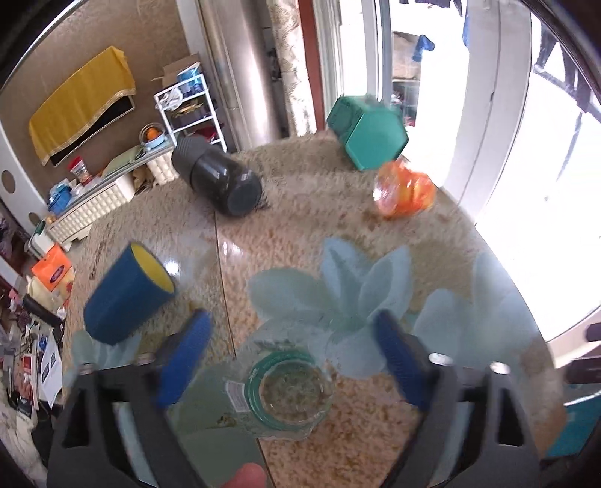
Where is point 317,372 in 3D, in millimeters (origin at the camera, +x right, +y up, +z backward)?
(18, -102, -172)

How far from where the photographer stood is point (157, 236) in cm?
29.6

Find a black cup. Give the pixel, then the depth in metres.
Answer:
(222,180), 0.247 metres

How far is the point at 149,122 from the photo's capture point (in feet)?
4.296

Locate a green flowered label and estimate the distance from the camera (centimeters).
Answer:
(355, 351), 17.8 centimeters

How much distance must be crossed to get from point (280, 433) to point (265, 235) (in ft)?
0.686

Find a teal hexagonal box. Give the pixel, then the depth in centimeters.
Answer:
(367, 137), 27.4 centimeters

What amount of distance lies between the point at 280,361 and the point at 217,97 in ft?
5.171

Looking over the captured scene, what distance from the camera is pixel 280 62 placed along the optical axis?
995 millimetres

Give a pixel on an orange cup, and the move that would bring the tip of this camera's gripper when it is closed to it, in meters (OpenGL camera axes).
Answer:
(405, 192), offset (0.112, 0.093, -0.081)

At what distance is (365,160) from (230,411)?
34.5 centimetres

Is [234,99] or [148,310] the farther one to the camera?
[234,99]

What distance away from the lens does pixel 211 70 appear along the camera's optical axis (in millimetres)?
1039

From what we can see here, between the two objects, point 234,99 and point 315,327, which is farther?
point 234,99

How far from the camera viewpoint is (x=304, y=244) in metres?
0.253

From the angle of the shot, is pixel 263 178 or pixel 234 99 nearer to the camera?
pixel 263 178

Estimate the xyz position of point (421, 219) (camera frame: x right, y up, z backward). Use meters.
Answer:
(0.155, 0.037, -0.252)

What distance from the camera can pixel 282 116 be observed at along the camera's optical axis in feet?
4.556

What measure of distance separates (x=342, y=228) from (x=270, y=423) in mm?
212

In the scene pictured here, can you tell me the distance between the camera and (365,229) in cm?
25.3

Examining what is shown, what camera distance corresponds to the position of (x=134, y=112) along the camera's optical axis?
1199 millimetres
